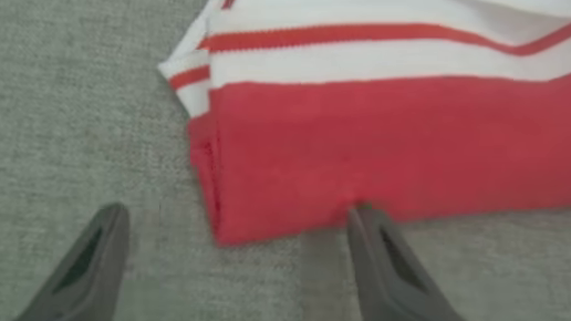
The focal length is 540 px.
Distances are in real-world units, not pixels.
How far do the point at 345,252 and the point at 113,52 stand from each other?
7.3cm

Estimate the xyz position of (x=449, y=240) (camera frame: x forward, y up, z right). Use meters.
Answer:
(0.127, -0.019, 0.038)

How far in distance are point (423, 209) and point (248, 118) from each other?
0.046 metres

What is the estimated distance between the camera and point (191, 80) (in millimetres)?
126

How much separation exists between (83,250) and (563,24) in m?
0.133

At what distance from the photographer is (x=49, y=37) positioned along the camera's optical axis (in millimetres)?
126

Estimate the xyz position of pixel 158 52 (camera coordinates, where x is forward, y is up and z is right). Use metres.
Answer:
(0.132, 0.027, -0.032)

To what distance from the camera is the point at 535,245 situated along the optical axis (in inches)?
5.25

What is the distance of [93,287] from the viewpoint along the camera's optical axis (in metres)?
0.082

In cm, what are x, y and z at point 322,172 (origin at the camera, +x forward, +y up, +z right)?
(11.4, -0.3, 0.7)

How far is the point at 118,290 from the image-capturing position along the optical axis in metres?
0.100

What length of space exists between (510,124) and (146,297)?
9.1cm

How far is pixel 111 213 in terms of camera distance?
0.319ft

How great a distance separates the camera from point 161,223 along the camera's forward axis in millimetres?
109

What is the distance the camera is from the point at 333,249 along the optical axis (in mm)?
117

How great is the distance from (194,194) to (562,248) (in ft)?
0.298

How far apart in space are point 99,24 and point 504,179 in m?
0.105

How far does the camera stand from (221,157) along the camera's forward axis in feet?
0.355
